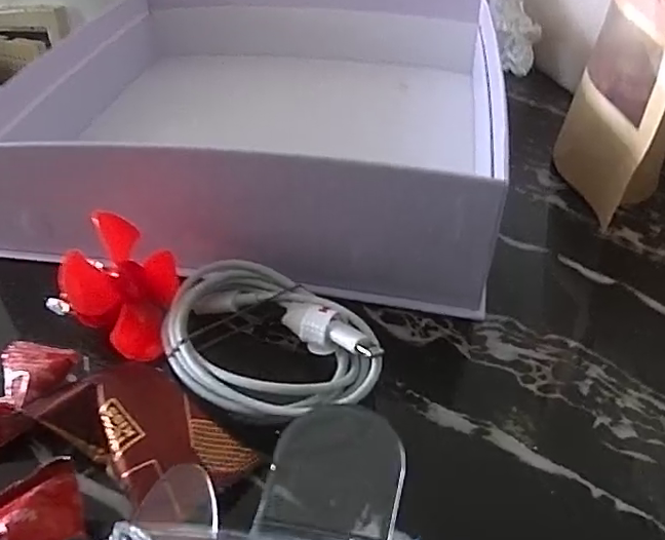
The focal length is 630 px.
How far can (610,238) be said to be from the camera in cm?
26.9

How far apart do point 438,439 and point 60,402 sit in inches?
4.58

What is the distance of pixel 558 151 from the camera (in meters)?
0.308

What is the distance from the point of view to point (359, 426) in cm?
12.8

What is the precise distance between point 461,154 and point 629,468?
0.177 m

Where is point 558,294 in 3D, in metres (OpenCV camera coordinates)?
(0.090, 0.007, 0.241)

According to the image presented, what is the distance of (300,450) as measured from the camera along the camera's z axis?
12.3 centimetres

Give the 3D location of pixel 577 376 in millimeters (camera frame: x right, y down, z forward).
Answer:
(87, 34, 209)

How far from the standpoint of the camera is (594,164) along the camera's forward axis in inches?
10.91

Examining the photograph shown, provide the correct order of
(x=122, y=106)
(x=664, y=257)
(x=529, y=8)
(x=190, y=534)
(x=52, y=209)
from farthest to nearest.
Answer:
(x=529, y=8) > (x=122, y=106) > (x=664, y=257) > (x=52, y=209) > (x=190, y=534)

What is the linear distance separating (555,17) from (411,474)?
0.319m

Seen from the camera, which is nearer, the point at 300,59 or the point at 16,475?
the point at 16,475

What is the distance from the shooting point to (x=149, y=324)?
0.678 ft

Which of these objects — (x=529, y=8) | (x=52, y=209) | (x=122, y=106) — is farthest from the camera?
(x=529, y=8)

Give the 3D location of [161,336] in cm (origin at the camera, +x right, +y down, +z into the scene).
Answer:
(-5.8, 2.2, 20.9)

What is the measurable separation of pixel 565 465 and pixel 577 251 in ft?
0.364

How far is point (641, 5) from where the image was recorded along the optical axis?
0.747ft

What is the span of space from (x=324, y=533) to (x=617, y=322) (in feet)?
0.557

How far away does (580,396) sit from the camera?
20.3 centimetres

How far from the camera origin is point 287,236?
0.727 feet

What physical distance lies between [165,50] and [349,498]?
0.375m

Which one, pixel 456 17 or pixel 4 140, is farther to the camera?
pixel 456 17
